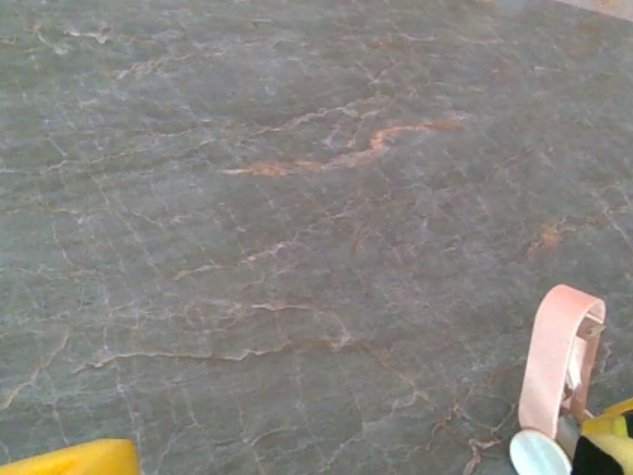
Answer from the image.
Query: Compute the depth of pixel (119, 345) in camera coordinates. (in millimeters) Roughly is fine. Leave out the unit.
Result: 214
Query: Compute the depth of pixel (563, 469) in camera coordinates. (in millimeters) Roughly is fine. Leave out the unit.
Result: 206
Query: Compute the depth of pixel (509, 370) in camera coordinates. (in millimeters) Roughly is fine. Leave out the unit.
Result: 259
Query: Compute the depth of pixel (548, 463) in camera coordinates. (in millimeters) Roughly is fine. Leave out the unit.
Result: 211
Query: Compute the depth of pixel (128, 0) in camera coordinates. (in millimeters) Roughly is fine. Leave out the unit.
Result: 364
Query: Compute the depth of pixel (317, 412) in camera coordinates. (in millimeters) Roughly is fine. Leave out the unit.
Result: 218
